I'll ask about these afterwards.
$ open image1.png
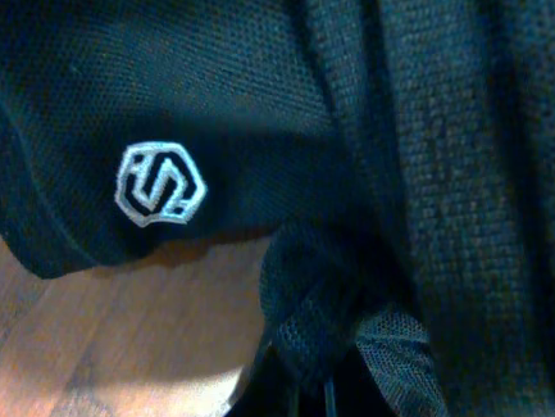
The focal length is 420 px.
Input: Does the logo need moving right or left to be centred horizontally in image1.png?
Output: right
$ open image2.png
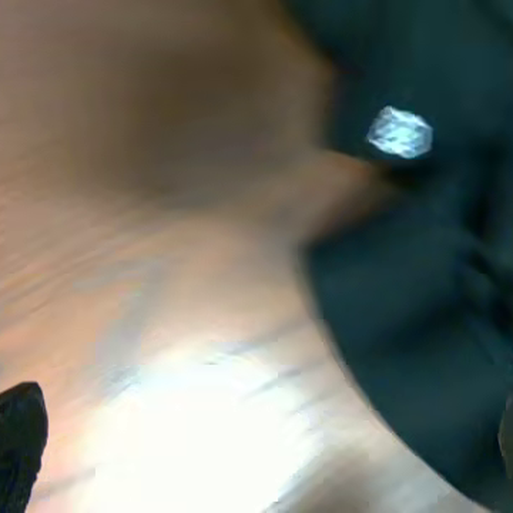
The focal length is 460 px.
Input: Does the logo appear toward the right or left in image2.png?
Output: right
